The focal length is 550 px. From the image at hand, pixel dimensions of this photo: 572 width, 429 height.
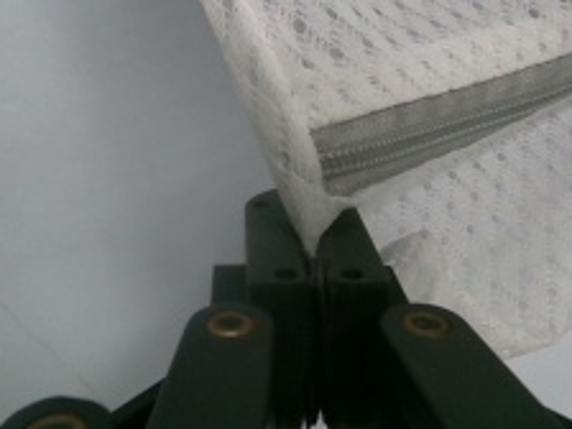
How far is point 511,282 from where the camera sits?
0.182 m

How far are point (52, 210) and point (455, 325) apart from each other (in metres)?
0.093

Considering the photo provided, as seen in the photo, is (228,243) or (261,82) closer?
(261,82)

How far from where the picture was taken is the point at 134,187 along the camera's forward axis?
13.3 cm

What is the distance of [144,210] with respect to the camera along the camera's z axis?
13.3cm

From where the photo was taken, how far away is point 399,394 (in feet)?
0.218

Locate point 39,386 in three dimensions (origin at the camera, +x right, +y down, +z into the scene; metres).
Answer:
(-0.055, 0.038, 0.119)

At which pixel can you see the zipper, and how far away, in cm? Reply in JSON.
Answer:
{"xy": [519, 88], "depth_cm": 18.3}

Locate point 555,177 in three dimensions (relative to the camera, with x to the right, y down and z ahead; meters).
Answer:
(0.091, -0.013, 0.196)

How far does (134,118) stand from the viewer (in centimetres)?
13.5

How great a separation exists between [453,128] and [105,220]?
10.2cm

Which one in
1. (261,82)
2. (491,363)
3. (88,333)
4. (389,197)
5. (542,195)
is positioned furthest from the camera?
(542,195)

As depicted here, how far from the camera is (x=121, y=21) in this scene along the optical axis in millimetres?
136

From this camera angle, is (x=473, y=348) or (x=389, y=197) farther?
(x=389, y=197)

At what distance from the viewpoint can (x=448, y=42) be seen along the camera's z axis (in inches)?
6.73

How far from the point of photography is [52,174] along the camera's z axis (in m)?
0.125

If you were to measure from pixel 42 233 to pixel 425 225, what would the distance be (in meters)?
0.104
